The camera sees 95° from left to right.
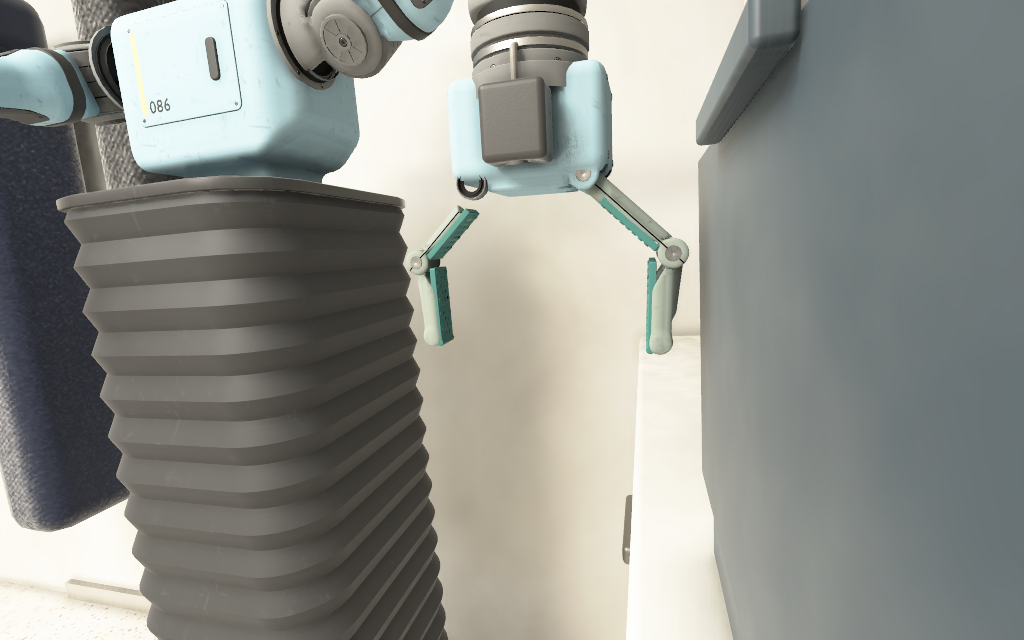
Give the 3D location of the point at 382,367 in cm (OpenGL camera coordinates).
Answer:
(-19.0, -7.0, -69.3)

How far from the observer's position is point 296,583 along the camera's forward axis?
556 mm

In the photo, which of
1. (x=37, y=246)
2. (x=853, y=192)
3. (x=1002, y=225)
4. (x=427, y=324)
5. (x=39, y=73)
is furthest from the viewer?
(x=37, y=246)

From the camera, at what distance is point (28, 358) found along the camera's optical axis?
45.05 inches

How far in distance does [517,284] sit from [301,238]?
582 mm

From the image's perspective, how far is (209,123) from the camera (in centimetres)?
56.9

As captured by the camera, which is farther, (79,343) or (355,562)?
(79,343)

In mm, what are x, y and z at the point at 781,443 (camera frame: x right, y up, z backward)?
(63, -29, -110)

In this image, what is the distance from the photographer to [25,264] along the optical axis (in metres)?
1.14

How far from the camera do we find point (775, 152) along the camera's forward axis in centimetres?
10.8

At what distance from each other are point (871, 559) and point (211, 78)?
707 mm

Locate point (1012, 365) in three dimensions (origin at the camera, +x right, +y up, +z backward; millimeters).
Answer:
(42, -4, -39)

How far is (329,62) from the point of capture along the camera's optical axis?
0.55 meters

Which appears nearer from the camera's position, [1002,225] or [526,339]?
[1002,225]

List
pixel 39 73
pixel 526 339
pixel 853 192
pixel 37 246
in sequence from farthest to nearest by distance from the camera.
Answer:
1. pixel 37 246
2. pixel 526 339
3. pixel 39 73
4. pixel 853 192

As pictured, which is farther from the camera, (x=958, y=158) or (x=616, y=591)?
(x=616, y=591)

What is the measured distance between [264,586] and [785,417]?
2.076 ft

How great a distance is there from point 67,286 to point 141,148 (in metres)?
0.93

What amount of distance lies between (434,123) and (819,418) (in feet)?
3.59

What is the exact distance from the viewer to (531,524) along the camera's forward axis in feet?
3.77

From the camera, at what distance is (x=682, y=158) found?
93.1 centimetres

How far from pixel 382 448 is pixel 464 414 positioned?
464mm

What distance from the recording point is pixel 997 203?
41 mm
